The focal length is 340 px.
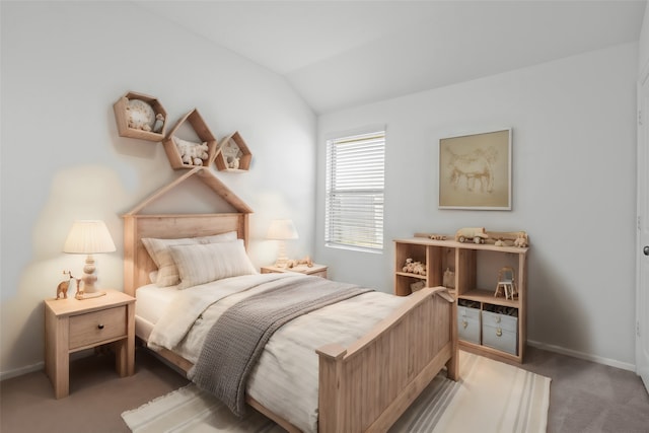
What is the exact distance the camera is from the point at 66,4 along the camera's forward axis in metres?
2.46

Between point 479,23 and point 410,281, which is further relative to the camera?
point 410,281

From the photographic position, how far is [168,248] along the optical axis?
9.15 ft

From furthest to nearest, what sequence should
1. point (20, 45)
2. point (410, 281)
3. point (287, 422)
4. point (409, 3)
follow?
point (410, 281) > point (409, 3) > point (20, 45) > point (287, 422)

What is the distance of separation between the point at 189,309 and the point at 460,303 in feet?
7.67

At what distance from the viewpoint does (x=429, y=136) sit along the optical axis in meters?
3.63

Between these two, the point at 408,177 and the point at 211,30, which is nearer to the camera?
the point at 211,30

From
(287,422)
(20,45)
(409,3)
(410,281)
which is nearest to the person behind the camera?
(287,422)

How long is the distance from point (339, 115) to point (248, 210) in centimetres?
178

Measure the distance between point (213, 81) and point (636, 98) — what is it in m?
3.60

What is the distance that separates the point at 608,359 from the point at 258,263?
3.30m

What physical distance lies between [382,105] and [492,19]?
1434 mm

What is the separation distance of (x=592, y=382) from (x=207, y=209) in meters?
3.49

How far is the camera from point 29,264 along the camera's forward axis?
7.77 feet

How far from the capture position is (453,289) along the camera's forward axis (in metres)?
3.26

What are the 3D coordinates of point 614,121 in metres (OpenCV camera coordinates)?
(2.26, -0.75, 2.64)

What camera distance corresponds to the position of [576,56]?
279 centimetres

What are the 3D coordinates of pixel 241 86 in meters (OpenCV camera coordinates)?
(-0.90, -1.41, 3.67)

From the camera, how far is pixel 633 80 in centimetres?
257

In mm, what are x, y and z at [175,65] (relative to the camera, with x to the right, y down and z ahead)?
(-1363, -1386, 3100)

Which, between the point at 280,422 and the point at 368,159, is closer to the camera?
the point at 280,422

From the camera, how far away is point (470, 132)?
11.0 feet

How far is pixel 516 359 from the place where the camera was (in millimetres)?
2721
